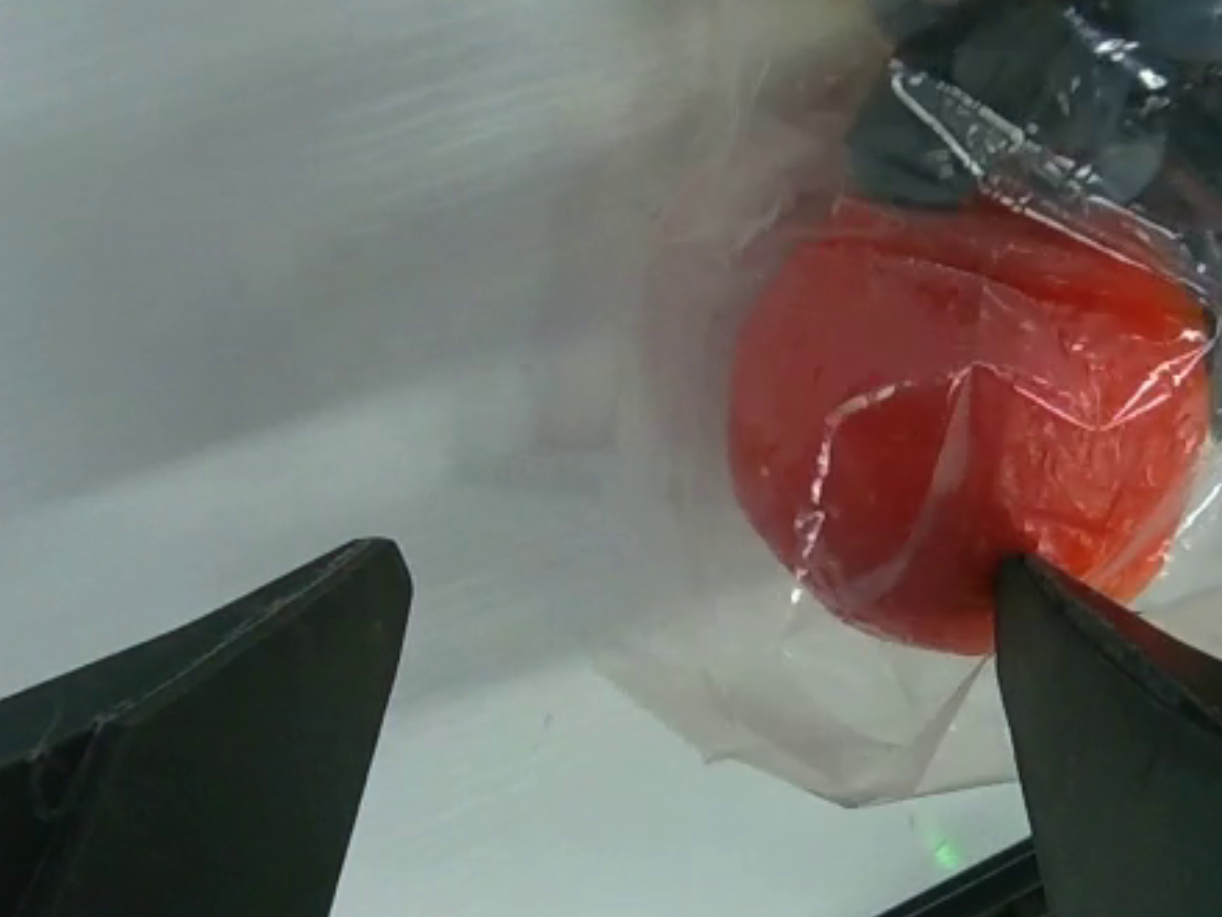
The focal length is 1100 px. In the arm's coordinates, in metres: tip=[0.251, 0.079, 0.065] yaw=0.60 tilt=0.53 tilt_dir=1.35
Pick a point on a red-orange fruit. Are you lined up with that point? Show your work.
Red-orange fruit: at (973, 443)
Where the gripper would land: (581, 400)
Error right in the image ~ 0.033 m
Error up in the image ~ 0.021 m (as if seen from straight overhead; perspective puts the point's pixel below the landing spot)
Image right, in the arm's axes = (cos(yaw), sin(yaw)) = (cos(0.60), sin(0.60)) = (0.825, 0.565)
Image up, in the arm's axes = (-sin(yaw), cos(yaw)) = (-0.565, 0.825)
Move = error right * image right + error up * image up = 0.033 * (0.825, 0.565) + 0.021 * (-0.565, 0.825) = (0.015, 0.036) m
Target = tip + move = (0.251, 0.079) + (0.015, 0.036) = (0.266, 0.115) m
Length of the move = sqrt(0.015**2 + 0.036**2) = 0.039 m
Lined up (within 0.02 m)? 0.039 >= 0.02, so no
